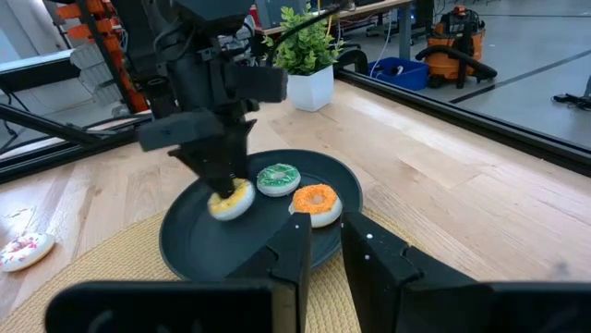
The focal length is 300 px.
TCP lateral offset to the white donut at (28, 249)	292 millimetres left
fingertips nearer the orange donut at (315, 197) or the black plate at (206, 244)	the orange donut
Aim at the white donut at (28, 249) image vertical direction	down
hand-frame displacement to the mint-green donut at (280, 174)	29 millimetres left, 68 millimetres down, 213 millimetres forward
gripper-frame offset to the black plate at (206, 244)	96 millimetres left, 110 millimetres down, 141 millimetres forward
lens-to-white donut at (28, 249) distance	310 millimetres
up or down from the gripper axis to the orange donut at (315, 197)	down
